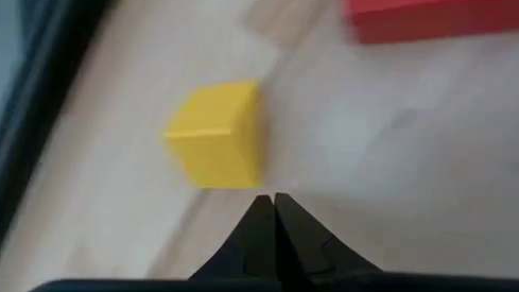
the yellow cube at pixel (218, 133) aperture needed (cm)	3.8
